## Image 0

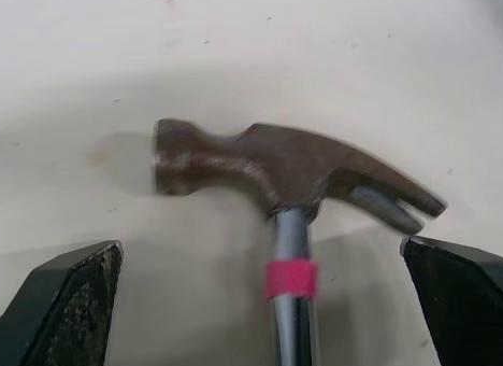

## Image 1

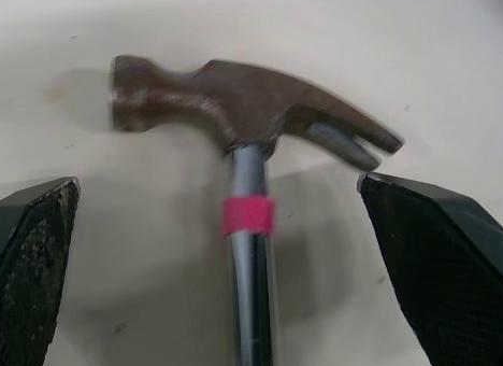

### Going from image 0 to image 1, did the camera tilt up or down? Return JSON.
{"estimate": "down"}

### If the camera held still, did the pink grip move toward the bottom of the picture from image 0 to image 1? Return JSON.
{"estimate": "no"}

